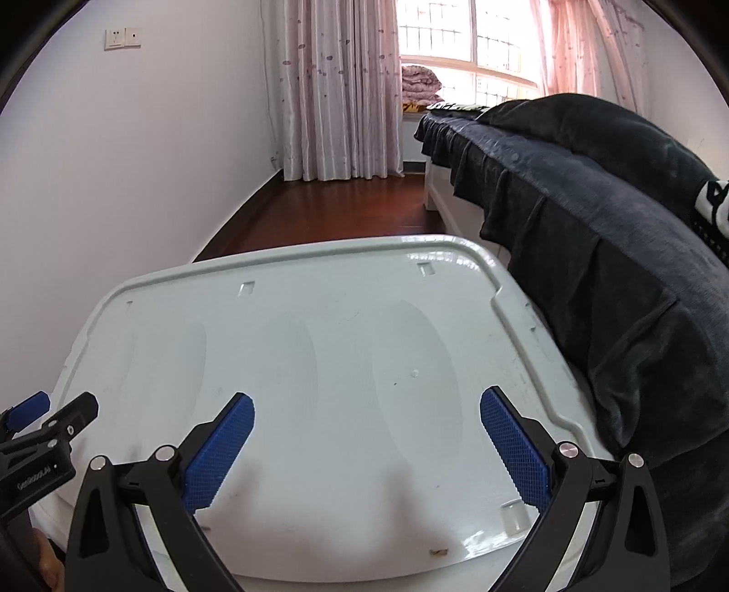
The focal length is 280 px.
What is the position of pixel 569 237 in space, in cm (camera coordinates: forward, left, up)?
(25.0, -23.1, 9.0)

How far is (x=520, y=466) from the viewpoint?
0.070 meters

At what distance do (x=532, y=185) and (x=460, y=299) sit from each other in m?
0.210

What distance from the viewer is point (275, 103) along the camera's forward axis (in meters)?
1.385

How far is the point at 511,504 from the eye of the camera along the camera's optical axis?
0.145 m

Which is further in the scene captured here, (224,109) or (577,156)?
(224,109)

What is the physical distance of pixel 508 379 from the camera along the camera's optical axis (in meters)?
0.225

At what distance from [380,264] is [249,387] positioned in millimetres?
218

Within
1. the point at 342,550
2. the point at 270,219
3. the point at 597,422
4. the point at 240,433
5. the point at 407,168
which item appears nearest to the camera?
the point at 240,433

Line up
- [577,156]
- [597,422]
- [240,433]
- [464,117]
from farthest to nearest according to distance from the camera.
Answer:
[464,117]
[577,156]
[597,422]
[240,433]

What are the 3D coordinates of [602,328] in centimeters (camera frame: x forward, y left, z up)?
(20.6, -23.3, -1.3)

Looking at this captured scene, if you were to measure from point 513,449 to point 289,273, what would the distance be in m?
0.327

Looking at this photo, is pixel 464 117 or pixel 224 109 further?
pixel 224 109

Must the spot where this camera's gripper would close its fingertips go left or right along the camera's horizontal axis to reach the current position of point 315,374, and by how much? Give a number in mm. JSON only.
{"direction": "left", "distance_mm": 47}

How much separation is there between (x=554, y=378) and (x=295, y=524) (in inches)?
9.65

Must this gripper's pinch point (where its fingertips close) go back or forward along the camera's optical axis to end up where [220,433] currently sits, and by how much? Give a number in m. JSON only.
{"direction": "back", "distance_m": 0.052}

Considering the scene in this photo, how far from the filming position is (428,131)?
0.899 metres

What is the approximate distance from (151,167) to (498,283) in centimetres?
99.5

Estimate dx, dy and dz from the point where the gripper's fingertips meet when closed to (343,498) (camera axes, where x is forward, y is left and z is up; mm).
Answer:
(33, 17, -89)

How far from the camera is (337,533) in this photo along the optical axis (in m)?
0.143

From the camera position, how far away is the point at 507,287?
0.304 m

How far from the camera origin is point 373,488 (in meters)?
0.167

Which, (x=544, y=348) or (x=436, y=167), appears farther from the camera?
(x=436, y=167)

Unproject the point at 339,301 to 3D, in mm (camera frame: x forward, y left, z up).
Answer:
(308, 31, 15)

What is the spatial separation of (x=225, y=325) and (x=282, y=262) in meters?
0.125

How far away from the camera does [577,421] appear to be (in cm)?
17.6

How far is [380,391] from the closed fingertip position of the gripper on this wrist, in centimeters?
10.2
